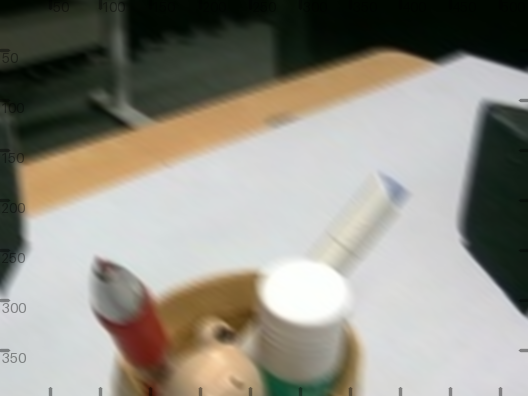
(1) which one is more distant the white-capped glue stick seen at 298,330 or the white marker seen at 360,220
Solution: the white marker
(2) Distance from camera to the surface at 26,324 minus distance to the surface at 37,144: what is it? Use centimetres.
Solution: -144.5 centimeters
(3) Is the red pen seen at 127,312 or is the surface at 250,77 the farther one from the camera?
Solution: the surface at 250,77
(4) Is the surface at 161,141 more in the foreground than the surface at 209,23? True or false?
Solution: true
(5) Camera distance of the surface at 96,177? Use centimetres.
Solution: 45.1 centimeters
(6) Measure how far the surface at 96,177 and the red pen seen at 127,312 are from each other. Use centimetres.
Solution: 35.4 centimeters
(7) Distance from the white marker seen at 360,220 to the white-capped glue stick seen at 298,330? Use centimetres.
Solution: 5.1 centimeters
